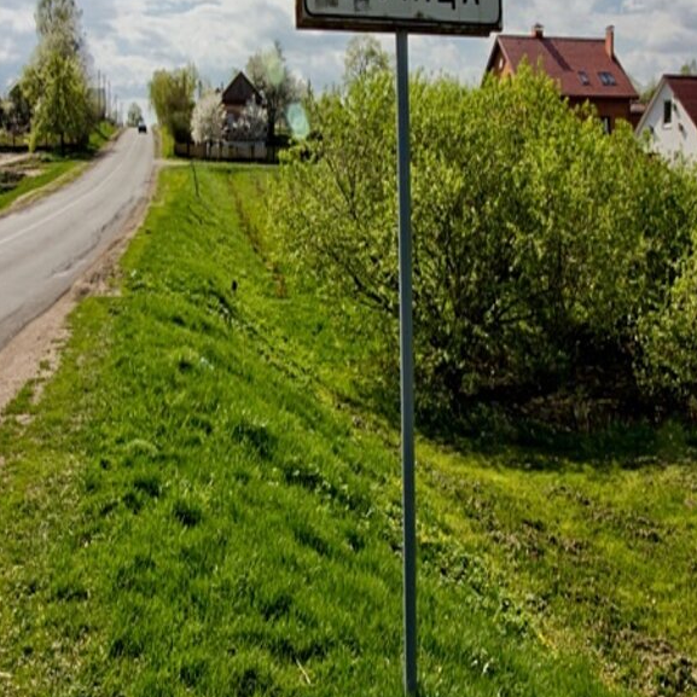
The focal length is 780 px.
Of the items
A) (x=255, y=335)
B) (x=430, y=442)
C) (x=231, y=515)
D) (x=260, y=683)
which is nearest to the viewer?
(x=260, y=683)

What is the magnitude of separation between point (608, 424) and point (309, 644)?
11664mm

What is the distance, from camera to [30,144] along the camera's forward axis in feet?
235

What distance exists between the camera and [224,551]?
5814 mm

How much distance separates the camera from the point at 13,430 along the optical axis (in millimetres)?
8373

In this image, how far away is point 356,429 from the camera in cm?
1296

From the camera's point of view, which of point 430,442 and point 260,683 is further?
point 430,442

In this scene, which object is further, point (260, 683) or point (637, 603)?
point (637, 603)

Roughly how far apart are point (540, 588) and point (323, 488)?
2.50 metres

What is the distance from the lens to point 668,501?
442 inches

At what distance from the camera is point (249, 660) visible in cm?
458

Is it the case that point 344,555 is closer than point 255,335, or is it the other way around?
point 344,555

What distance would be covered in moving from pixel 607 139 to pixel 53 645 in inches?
696

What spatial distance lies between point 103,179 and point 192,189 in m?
10.8

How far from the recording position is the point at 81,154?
236 feet

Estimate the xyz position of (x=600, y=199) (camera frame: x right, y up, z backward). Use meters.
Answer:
(5.56, 3.35, -16.89)

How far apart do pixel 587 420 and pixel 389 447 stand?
488 centimetres

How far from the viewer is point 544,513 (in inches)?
420

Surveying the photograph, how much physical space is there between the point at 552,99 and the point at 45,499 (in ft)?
71.2

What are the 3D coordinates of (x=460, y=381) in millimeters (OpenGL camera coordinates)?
(2332, -591, -16392)

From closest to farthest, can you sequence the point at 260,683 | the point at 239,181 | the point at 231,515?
the point at 260,683, the point at 231,515, the point at 239,181

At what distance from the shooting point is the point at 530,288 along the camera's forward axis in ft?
52.6

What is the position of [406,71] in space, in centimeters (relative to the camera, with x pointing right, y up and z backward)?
(27, 130, -350)
